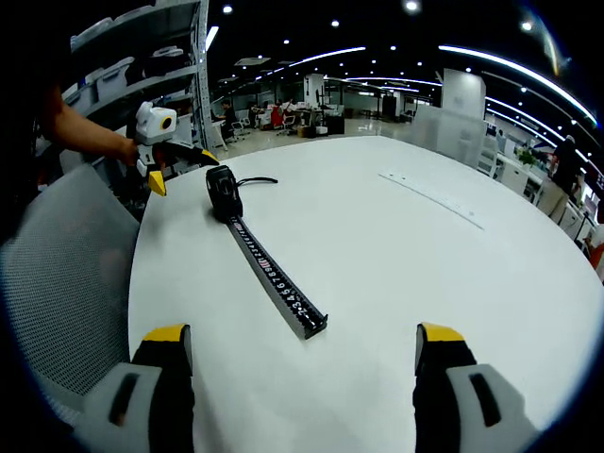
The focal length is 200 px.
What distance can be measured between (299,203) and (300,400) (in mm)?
310

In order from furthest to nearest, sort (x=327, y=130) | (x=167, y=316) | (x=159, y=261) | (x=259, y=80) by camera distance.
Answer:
(x=259, y=80) > (x=327, y=130) > (x=159, y=261) > (x=167, y=316)

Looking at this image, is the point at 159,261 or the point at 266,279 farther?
the point at 159,261

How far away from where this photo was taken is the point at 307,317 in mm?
167

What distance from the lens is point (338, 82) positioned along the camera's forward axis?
4.897 metres

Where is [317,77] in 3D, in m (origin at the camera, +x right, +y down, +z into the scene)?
(0.365, -4.741, 4.718)

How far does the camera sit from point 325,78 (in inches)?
189.29

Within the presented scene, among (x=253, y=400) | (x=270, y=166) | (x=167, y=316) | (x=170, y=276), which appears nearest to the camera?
(x=253, y=400)

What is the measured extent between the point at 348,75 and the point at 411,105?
7.309ft

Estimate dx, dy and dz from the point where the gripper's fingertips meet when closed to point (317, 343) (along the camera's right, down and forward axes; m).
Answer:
(0.007, 0.038, 0.038)

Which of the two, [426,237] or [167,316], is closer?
[167,316]

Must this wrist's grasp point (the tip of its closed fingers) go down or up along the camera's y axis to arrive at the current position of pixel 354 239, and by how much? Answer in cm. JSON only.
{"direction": "up", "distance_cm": 5.4}

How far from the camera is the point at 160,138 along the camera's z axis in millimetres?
270

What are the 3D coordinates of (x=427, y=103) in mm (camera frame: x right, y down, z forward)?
(3727, -4001, 4307)

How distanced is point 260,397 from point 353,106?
6580 millimetres

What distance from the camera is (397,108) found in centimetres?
498.8

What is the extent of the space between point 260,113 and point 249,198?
18.841 feet

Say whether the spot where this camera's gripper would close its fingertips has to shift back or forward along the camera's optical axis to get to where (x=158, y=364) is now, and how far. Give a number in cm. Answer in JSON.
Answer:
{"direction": "back", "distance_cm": 6.8}

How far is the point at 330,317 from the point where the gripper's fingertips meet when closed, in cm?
6.6

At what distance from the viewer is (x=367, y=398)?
116mm

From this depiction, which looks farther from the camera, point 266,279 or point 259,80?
point 259,80

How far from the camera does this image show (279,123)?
4.676 metres

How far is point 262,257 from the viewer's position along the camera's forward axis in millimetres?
241

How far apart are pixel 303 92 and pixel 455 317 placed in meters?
6.753

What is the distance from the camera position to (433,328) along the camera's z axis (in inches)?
3.49

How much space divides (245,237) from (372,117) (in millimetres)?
6431

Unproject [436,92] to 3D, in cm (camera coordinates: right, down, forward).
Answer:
(378.9, -407.5, 374.6)
